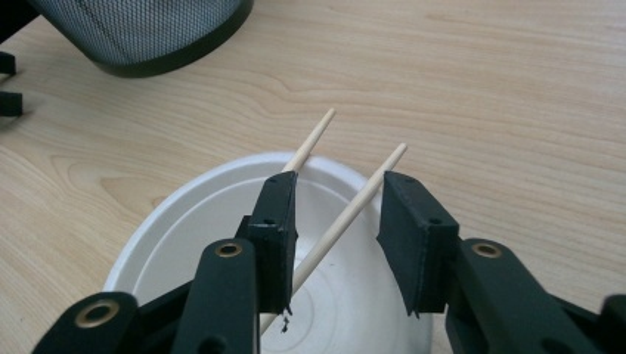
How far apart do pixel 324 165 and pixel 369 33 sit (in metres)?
0.175

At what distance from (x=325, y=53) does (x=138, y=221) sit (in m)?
0.190

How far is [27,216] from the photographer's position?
0.239 metres

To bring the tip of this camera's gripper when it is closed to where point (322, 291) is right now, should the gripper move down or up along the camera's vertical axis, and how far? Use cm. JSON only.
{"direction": "down", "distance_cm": 5.2}

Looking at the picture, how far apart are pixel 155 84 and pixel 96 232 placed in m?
0.146

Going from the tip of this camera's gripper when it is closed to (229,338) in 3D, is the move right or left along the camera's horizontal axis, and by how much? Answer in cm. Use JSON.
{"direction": "left", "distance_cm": 2.1}

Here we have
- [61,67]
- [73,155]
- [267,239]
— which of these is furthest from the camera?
[61,67]

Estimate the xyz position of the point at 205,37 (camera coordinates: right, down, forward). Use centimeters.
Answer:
(-9.8, -12.8, 29.3)

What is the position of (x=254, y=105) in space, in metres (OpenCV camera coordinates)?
(-0.045, -0.055, 0.249)

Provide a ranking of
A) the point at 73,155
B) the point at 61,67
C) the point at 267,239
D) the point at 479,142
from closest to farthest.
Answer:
1. the point at 267,239
2. the point at 479,142
3. the point at 73,155
4. the point at 61,67

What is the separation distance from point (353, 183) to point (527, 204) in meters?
0.101

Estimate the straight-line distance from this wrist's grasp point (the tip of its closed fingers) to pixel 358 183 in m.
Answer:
0.019

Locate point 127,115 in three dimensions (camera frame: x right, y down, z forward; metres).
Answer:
(-0.161, -0.053, 0.279)

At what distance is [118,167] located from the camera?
246 millimetres

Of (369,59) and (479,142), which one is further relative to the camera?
(369,59)

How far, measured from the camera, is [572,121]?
18.2cm

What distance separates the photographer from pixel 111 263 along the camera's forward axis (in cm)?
19.9

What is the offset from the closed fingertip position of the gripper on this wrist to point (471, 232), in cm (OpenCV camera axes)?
(7.2, 2.2, 5.0)

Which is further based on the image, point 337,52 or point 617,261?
point 337,52

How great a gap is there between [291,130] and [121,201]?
0.130m

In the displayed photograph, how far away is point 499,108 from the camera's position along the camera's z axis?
0.198 metres

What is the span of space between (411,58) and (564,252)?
16.0cm

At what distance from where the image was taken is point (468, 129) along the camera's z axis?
19.5cm

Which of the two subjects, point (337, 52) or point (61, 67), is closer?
point (337, 52)

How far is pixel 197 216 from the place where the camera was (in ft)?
0.565

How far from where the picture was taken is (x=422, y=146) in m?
0.196

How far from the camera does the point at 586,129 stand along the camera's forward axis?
17.8cm
